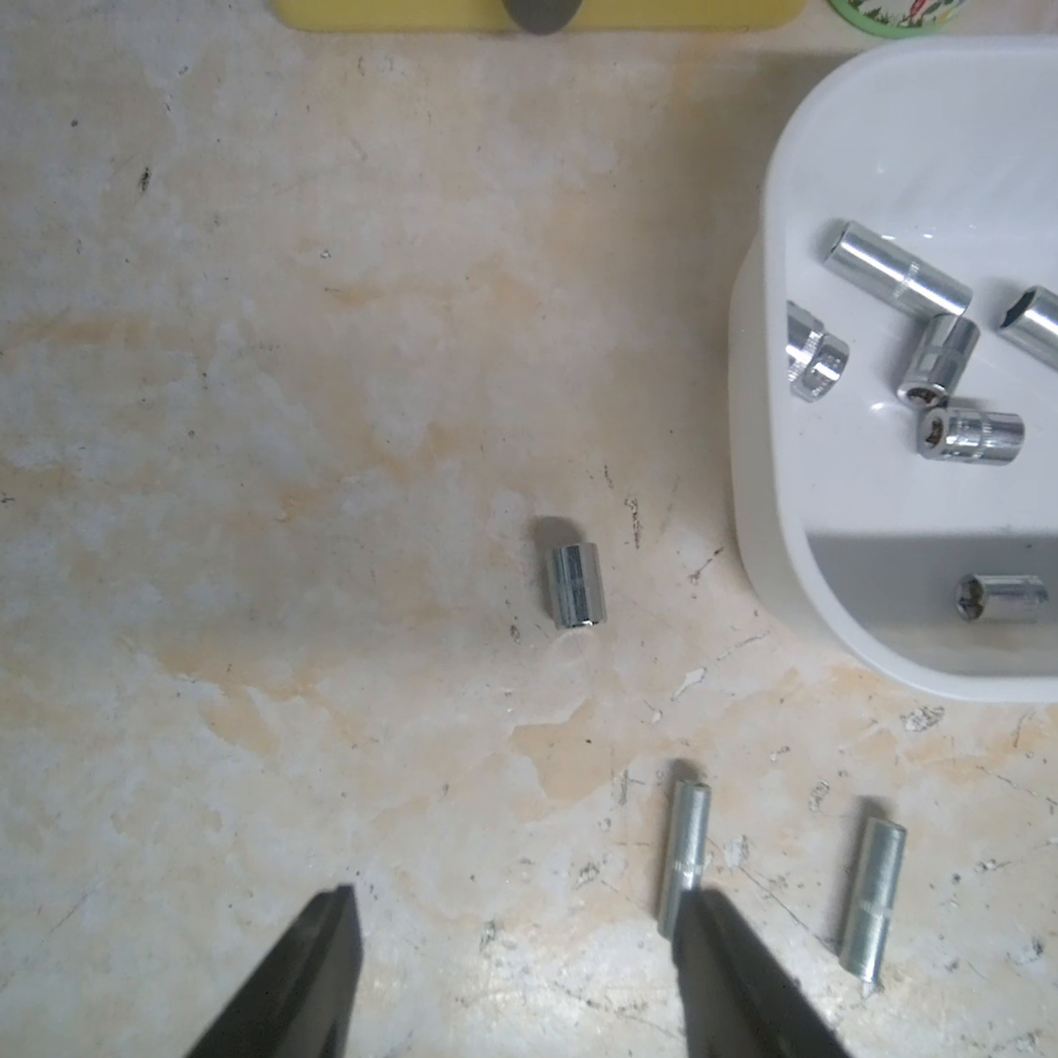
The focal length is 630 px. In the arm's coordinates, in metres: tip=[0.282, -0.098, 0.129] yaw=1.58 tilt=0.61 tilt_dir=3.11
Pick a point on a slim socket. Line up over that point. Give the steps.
Slim socket: pixel (685, 837)
Spot straight below the gripper: (523, 777)
Offset right in the picture ≈ 0.053 m
Offset up in the picture ≈ -0.016 m
Picture right, in the arm's axes = (cos(yaw), sin(yaw)) = (cos(1.58), sin(1.58)) = (-0.009, 1.000)
Picture up, in the arm's axes = (-sin(yaw), cos(yaw)) = (-1.000, -0.009)
Move = offset right × picture right + offset up × picture up = 0.053 × (-0.009, 1.000) + (-0.016) × (-1.000, -0.009) = (0.016, 0.053) m
New position = tip + move = (0.282, -0.098) + (0.016, 0.053) = (0.298, -0.045) m
Length of the move = √(0.016² + 0.053²) = 0.055 m
Lined up to begin with (within 0.02 m)? 0.055 ≥ 0.02, so no
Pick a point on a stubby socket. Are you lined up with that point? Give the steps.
Stubby socket: pixel (574, 586)
Spot straight below the gripper: (523, 777)
Offset right in the picture ≈ 0.017 m
Offset up in the picture ≈ 0.060 m
Picture right, in the arm's axes = (cos(yaw), sin(yaw)) = (cos(1.58), sin(1.58)) = (-0.009, 1.000)
Picture up, in the arm's axes = (-sin(yaw), cos(yaw)) = (-1.000, -0.009)
Move = offset right × picture right + offset up × picture up = 0.017 × (-0.009, 1.000) + 0.060 × (-1.000, -0.009) = (-0.060, 0.016) m
New position = tip + move = (0.282, -0.098) + (-0.060, 0.016) = (0.222, -0.082) m
Length of the move = √((-0.060)² + 0.016²) = 0.062 m
Lined up (within 0.02 m)? 0.062 ≥ 0.02, so no
